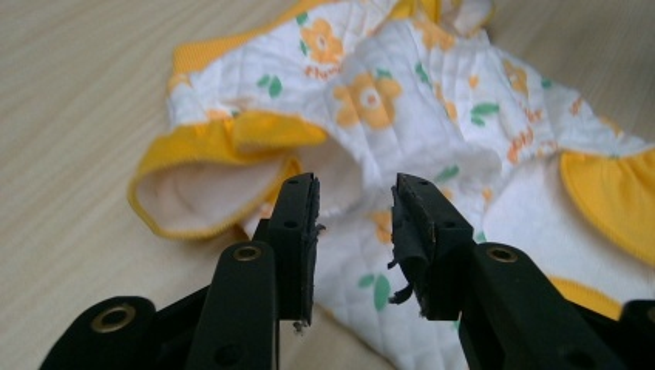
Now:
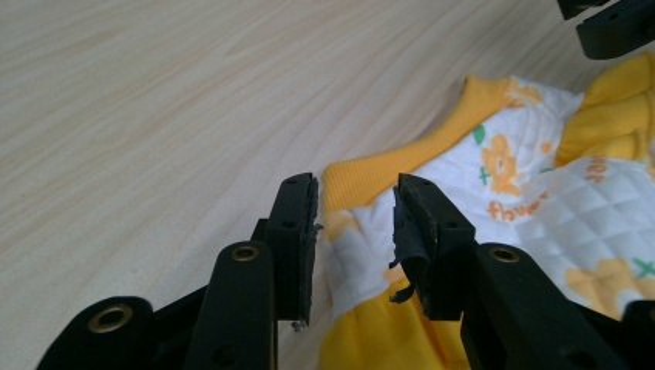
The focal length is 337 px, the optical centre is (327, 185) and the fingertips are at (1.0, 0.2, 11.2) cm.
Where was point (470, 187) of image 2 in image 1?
[290, 55]
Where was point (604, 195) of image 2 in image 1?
[387, 54]
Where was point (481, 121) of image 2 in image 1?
[306, 8]
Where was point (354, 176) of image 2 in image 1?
[194, 52]
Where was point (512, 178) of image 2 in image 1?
[337, 55]
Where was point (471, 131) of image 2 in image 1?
[295, 15]
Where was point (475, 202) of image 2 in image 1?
[293, 65]
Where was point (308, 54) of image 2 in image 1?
out of view
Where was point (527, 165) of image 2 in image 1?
[352, 47]
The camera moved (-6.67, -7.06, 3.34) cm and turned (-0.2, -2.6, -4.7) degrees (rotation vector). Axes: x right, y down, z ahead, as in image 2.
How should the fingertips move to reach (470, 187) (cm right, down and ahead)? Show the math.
Match in image 1: (290, 55)
Lens distortion: small
With the camera's turn undone = (290, 55) rotated by (0.2, 2.6, 4.7) degrees = (316, 52)
Parallax in x = 316 − 470 = -154 px
Pixels from centre = 316 − 327 = -11 px
Depth = (focal length × move right − pixels from centre × move ahead) ÷ parallax = (337 × (-6.67) − (-11) × 3.34) ÷ (-154) = (-2247.79 − (-36.74)) ÷ (-154) = -2211.05 ÷ (-154) = 14.4 cm
Right of the camera = (x − centre x) × depth ÷ focal length = (470 − 327) × 14.4 ÷ 337 = 6.1 cm
Down from the camera = (y − centre y) × depth ÷ focal length = (187 − 185) × 14.4 ÷ 337 = 0.1 cm
From the fingertips = (right, down, depth) − fingertips = (6.1, 0.1, 14.4) − (1.0, 0.2, 11.2) = (5.1, -0.1, 3.2) cm
If I closed now, would that point be between the fingertips? no
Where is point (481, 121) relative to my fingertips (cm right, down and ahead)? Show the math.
Match in image 1: (306, 8)
Lens distortion: small
With the camera's turn undone = (306, 8) rotated by (0.2, 2.6, 4.7) degrees = (336, 6)
Parallax in x = 336 − 481 = -145 px
Pixels from centre = 336 − 327 = 9 px
Depth = (focal length × move right − pixels from centre × move ahead) ÷ parallax = (337 × (-6.67) − 9 × 3.34) ÷ (-145) = (-2247.79 − 30.06) ÷ (-145) = -2277.85 ÷ (-145) = 15.7 cm
Right of the camera = (x − centre x) × depth ÷ focal length = (481 − 327) × 15.7 ÷ 337 = 7.2 cm
Down from the camera = (y − centre y) × depth ÷ focal length = (121 − 185) × 15.7 ÷ 337 = -3.0 cm
From the fingertips = (right, down, depth) − fingertips = (7.2, -3.0, 15.7) − (1.0, 0.2, 11.2) = (6.2, -3.2, 4.5) cm
If I closed now, would that point be between the fingertips? no
